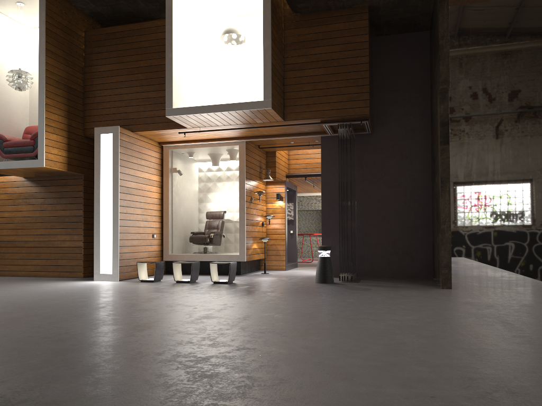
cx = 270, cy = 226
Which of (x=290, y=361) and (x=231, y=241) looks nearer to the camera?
(x=290, y=361)

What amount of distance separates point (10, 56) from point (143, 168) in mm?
3693

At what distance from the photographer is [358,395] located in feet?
8.16

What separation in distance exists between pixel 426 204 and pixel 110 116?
684 centimetres

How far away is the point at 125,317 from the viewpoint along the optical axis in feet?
16.4

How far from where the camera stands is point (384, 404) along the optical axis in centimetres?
235

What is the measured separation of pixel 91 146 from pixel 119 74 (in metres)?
1.70

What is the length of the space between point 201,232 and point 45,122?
14.4 ft

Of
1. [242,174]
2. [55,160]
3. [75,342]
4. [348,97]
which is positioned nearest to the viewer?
[75,342]

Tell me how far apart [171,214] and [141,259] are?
4.85 ft

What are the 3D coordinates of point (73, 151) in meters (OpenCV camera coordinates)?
(-4.11, -1.56, 9.77)

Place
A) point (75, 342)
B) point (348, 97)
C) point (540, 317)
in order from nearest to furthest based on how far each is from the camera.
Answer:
point (75, 342) < point (540, 317) < point (348, 97)

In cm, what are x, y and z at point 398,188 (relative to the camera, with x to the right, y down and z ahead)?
(264, -78, 970)

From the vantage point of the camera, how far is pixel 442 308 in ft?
18.0

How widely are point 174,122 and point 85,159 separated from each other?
88.0 inches

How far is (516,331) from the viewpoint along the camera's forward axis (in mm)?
4148

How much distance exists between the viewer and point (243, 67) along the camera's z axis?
32.8ft

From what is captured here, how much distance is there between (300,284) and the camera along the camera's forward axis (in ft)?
27.5

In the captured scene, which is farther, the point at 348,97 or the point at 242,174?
the point at 242,174

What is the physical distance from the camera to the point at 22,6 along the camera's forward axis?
9.54 m

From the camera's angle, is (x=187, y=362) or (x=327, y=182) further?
(x=327, y=182)

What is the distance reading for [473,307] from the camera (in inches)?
219

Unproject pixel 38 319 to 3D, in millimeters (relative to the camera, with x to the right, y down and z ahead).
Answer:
(-2440, 973, 4916)
